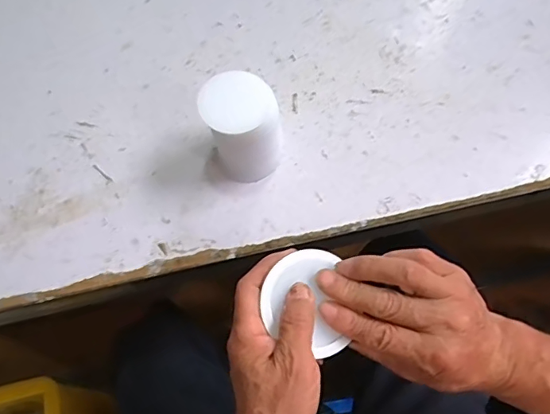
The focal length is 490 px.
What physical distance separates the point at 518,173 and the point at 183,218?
12.29 inches

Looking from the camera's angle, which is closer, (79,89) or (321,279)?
(321,279)

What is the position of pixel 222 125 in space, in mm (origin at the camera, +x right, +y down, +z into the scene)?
(-42, -64, 382)

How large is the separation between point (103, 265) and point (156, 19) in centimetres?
27.8

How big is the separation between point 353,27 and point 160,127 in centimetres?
23.5

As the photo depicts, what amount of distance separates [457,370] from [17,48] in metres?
0.525

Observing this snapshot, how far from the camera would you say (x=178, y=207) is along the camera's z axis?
0.444m

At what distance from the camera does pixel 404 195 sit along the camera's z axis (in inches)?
17.48

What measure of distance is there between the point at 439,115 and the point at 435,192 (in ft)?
0.280

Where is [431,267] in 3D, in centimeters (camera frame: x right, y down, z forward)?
(10.6, 4.1, 32.8)

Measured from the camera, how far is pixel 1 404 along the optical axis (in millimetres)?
802

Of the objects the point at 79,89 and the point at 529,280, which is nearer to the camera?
the point at 79,89

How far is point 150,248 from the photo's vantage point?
42.7 centimetres

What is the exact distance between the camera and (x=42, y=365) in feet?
3.773

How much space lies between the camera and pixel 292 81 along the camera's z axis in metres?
0.498

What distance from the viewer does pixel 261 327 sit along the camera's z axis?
12.64 inches

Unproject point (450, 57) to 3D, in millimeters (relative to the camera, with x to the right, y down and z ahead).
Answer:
(184, -156, 509)

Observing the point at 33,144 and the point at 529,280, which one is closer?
the point at 33,144

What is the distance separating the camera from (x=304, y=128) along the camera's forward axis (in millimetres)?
475

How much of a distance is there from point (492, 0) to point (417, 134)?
202 mm

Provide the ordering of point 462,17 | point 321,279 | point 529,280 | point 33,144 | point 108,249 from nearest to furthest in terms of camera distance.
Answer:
point 321,279, point 108,249, point 33,144, point 462,17, point 529,280

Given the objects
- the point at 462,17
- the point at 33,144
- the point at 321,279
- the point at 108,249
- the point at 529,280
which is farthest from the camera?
the point at 529,280

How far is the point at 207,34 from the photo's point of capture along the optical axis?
523mm
